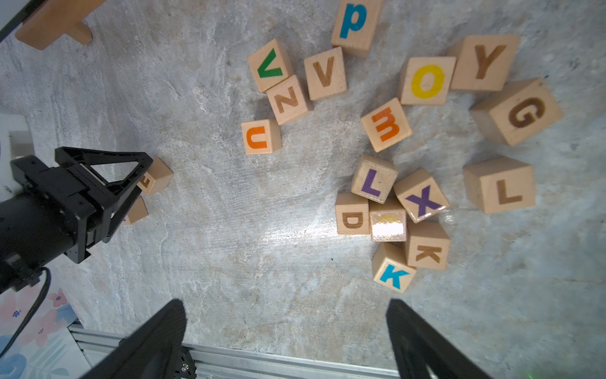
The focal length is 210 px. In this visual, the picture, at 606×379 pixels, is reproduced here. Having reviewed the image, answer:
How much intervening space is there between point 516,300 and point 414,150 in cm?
17.1

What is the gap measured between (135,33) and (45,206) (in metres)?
0.191

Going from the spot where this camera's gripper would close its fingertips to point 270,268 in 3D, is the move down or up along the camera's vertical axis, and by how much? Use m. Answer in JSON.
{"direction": "down", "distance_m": 0.049}

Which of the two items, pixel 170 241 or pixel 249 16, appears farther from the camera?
pixel 170 241

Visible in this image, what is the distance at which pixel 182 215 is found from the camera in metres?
0.304

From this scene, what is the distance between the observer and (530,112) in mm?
140

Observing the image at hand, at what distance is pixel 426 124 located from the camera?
0.184 meters

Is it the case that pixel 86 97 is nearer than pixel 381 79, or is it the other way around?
pixel 381 79

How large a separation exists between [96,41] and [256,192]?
262mm

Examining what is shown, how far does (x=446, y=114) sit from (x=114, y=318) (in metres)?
0.669

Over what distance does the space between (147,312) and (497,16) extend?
0.601 metres

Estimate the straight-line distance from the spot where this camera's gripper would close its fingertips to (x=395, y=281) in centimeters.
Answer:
15.4

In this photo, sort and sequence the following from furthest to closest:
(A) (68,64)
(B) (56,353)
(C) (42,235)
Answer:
(B) (56,353), (A) (68,64), (C) (42,235)

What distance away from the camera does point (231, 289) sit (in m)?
0.321

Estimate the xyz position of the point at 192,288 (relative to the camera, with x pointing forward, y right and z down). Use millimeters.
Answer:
(348, -160, 151)

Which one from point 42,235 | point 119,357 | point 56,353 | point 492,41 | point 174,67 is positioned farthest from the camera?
point 56,353

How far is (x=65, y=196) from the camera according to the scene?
0.173 meters

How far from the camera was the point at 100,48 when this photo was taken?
260 millimetres

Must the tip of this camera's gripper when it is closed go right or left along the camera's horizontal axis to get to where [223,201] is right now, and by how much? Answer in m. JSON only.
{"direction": "left", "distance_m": 0.087}

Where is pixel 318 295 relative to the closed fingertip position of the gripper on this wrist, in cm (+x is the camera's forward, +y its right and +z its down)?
(18.0, 3.7, 7.8)

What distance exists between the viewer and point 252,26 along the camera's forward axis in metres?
0.202

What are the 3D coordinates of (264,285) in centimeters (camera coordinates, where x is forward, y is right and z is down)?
(29.8, -3.5, 12.5)

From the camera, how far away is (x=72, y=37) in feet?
0.820

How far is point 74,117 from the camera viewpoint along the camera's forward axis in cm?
31.0

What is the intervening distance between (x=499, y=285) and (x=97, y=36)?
512mm

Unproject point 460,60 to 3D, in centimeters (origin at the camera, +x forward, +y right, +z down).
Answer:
(14.2, 11.5, -8.1)

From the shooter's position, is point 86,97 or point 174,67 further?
point 86,97
